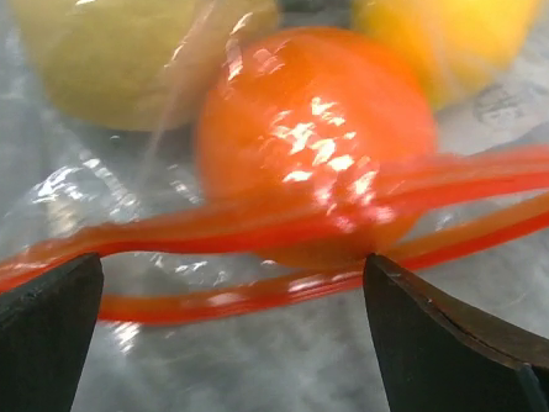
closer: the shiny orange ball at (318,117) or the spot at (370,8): the shiny orange ball at (318,117)
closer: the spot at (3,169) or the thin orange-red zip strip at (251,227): the thin orange-red zip strip at (251,227)
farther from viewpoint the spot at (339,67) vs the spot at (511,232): the spot at (511,232)
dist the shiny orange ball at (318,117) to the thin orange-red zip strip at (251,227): 3.7cm
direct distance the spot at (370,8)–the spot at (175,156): 9.3cm
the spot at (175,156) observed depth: 19.8cm
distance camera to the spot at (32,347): 10.1cm
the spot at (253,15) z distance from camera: 15.9cm
